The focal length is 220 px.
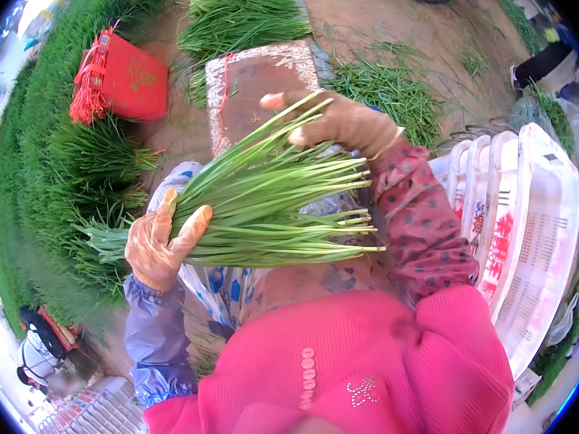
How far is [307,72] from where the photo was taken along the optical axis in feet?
1.671

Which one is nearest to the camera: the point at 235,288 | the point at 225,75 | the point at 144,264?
the point at 144,264

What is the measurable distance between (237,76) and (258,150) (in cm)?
43.9

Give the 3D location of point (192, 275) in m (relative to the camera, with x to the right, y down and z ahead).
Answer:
(-0.185, 0.114, 0.388)

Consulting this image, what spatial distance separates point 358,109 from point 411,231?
6.47 inches

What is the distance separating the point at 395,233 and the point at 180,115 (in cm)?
95.4

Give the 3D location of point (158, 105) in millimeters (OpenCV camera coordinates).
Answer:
(-586, -501, 775)

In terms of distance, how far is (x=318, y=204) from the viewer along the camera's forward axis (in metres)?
0.402

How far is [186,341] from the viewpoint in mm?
307

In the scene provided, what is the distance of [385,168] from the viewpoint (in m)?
0.254

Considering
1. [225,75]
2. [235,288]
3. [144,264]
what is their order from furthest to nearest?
1. [225,75]
2. [235,288]
3. [144,264]

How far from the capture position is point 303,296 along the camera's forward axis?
0.985ft

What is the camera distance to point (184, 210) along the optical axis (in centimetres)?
24.0

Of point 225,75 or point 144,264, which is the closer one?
point 144,264

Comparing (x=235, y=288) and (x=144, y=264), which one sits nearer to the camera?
(x=144, y=264)

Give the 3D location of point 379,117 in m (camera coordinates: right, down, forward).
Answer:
(0.110, -0.120, 0.233)

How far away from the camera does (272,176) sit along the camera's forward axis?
24.5 cm

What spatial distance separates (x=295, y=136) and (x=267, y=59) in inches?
17.80

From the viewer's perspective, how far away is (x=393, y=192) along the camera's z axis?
264 mm

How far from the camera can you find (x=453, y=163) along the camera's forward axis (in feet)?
1.436

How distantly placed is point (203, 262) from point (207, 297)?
189mm

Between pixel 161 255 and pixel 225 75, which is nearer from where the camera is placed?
pixel 161 255

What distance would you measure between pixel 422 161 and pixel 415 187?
0.108 feet
